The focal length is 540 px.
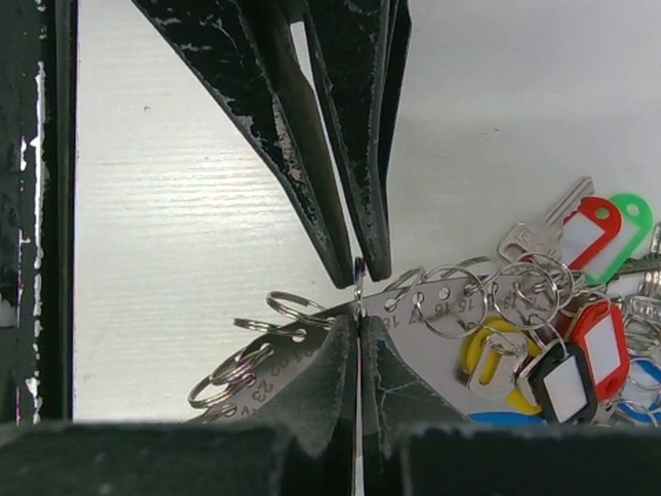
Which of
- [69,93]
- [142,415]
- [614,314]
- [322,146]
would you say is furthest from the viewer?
[69,93]

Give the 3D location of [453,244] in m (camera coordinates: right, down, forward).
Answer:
(0.054, -0.001, 0.230)

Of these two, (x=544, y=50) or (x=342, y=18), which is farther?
(x=544, y=50)

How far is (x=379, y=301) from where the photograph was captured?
23.1 centimetres

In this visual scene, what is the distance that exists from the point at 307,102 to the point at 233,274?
0.401ft

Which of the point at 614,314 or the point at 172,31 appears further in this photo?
the point at 614,314

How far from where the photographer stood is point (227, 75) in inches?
4.34

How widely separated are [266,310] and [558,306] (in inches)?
4.77

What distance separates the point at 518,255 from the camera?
0.225m

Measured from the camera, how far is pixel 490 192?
0.232 metres

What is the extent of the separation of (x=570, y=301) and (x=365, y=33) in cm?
14.9

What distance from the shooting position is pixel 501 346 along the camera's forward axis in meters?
0.207

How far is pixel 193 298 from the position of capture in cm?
23.9

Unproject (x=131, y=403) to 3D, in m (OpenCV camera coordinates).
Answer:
(-0.086, 0.067, 0.236)

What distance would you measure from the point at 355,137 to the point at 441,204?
12.2cm

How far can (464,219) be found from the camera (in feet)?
0.759

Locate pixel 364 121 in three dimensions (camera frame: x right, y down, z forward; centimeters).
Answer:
(0.7, -2.7, 11.7)

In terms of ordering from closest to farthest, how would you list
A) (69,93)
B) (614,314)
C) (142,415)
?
(614,314)
(142,415)
(69,93)

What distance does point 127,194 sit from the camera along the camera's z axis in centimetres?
24.9

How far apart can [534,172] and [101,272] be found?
7.75 inches

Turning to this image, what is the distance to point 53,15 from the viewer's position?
0.264m

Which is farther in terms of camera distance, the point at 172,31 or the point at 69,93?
the point at 69,93

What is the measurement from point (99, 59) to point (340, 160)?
0.613 feet
